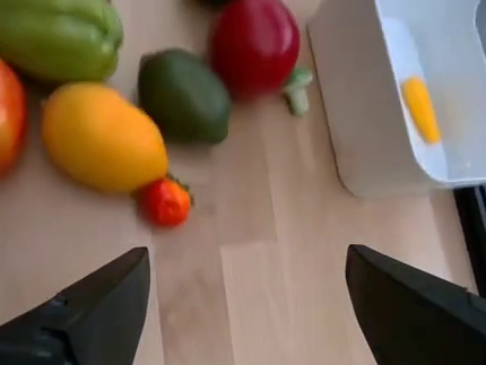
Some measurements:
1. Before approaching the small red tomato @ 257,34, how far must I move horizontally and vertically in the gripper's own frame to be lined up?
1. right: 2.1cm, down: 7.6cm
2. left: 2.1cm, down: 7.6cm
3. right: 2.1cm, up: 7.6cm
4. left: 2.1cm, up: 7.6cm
3
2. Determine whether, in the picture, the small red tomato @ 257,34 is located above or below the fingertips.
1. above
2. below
1
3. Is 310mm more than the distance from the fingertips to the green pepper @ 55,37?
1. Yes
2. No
1
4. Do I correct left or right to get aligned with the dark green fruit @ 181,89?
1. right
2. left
2
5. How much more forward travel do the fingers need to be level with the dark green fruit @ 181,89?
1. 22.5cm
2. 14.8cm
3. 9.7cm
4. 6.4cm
2
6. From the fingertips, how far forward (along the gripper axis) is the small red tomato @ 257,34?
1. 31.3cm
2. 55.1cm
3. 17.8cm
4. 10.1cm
3
